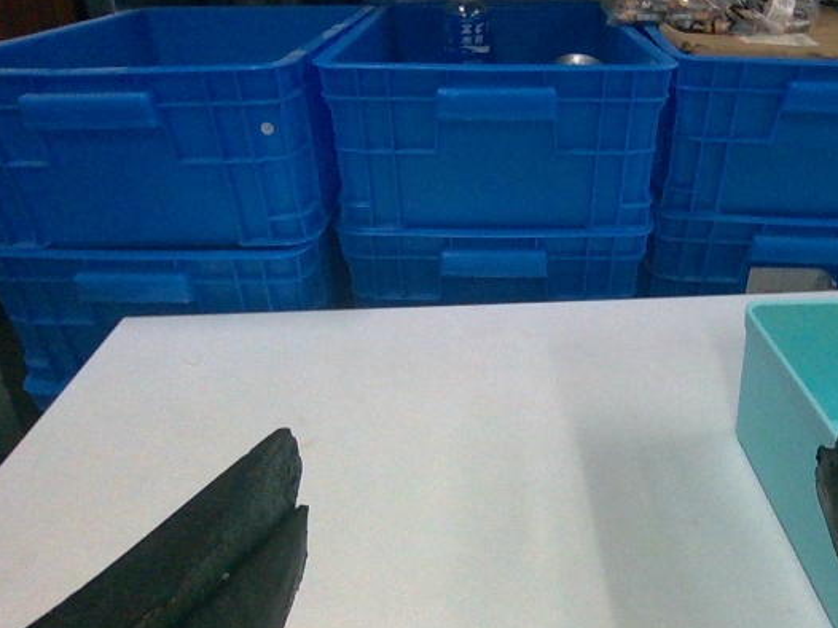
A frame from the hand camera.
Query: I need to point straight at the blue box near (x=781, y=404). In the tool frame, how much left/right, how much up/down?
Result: 14.8 cm right / 17.4 cm down
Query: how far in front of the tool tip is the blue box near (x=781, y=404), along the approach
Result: Approx. 21.1 cm
